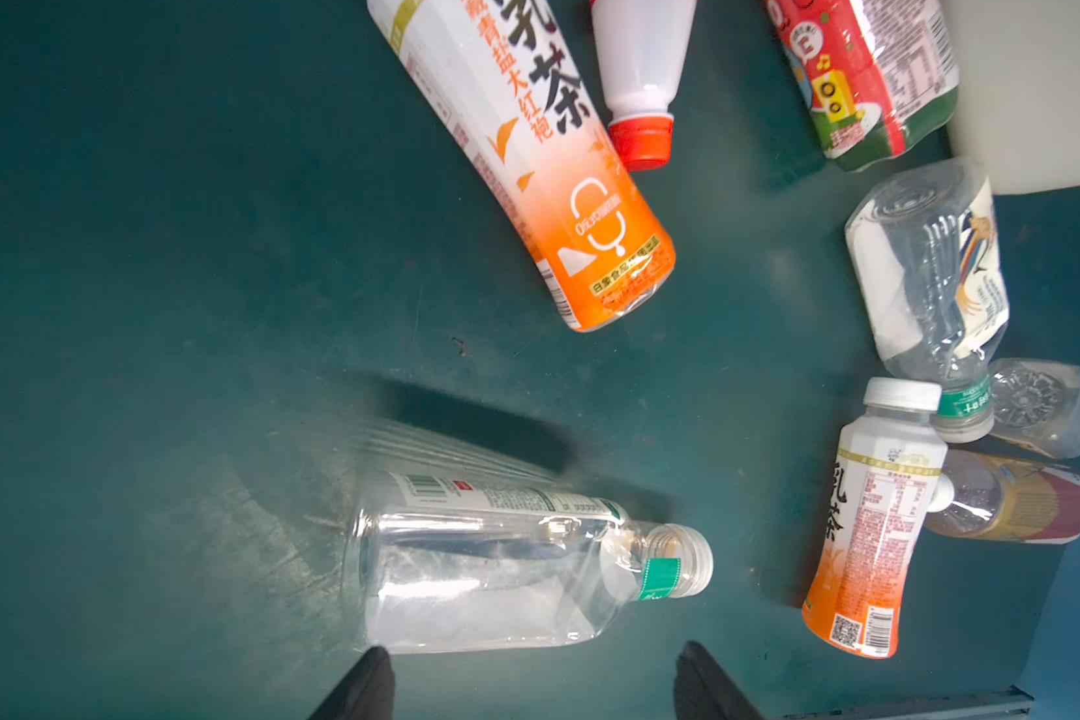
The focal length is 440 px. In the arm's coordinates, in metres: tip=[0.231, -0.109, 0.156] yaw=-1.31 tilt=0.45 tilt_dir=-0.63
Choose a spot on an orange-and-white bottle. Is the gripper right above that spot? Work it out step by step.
Orange-and-white bottle: pixel (890, 456)
Where the gripper would land: (449, 495)
Error right in the image ≈ 0.294 m
Error up in the image ≈ -0.020 m, after correcting for the viewing angle (in raw pixels, the point is above the landing spot)
Image right, in the arm's axes = (cos(yaw), sin(yaw)) = (cos(-1.31), sin(-1.31)) = (0.258, -0.966)
Image up, in the arm's axes = (-sin(yaw), cos(yaw)) = (0.966, 0.258)
Move = error right * image right + error up * image up = 0.294 * (0.258, -0.966) + (-0.020) * (0.966, 0.258) = (0.057, -0.289) m
Target = tip + move = (0.231, -0.109) + (0.057, -0.289) = (0.288, -0.398) m
Distance to move = sqrt(0.057^2 + (-0.289)^2) = 0.295 m
Lined up (within 0.02 m)? 0.295 >= 0.02, so no
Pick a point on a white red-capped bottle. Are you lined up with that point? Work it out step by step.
White red-capped bottle: pixel (642, 12)
Where the gripper would land: (449, 495)
Error right in the image ≈ 0.089 m
Error up in the image ≈ 0.182 m
Image right, in the arm's axes = (cos(yaw), sin(yaw)) = (cos(-1.31), sin(-1.31)) = (0.258, -0.966)
Image up, in the arm's axes = (-sin(yaw), cos(yaw)) = (0.966, 0.258)
Move = error right * image right + error up * image up = 0.089 * (0.258, -0.966) + 0.182 * (0.966, 0.258) = (0.199, -0.039) m
Target = tip + move = (0.231, -0.109) + (0.199, -0.039) = (0.430, -0.148) m
Distance to move = sqrt(0.199^2 + (-0.039)^2) = 0.203 m
Lined up (within 0.02 m)? 0.203 >= 0.02, so no
